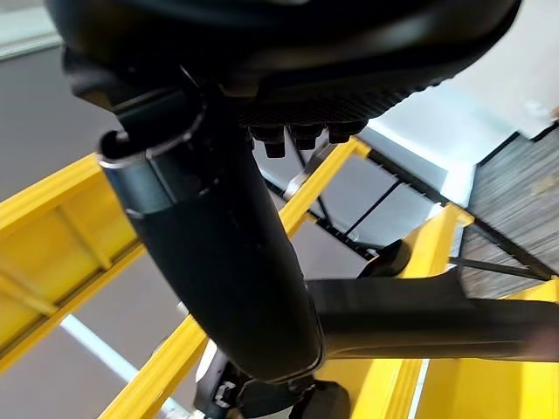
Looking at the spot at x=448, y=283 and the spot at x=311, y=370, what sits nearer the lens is the spot at x=311, y=370.
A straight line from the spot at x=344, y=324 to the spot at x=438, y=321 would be 5.3 centimetres long.
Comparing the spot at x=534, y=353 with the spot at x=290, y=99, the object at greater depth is the spot at x=534, y=353.
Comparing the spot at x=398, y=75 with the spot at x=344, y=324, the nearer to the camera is the spot at x=398, y=75.
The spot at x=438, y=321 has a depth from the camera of 15.1 centimetres.
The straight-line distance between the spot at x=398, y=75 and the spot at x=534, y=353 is 18.5 centimetres.
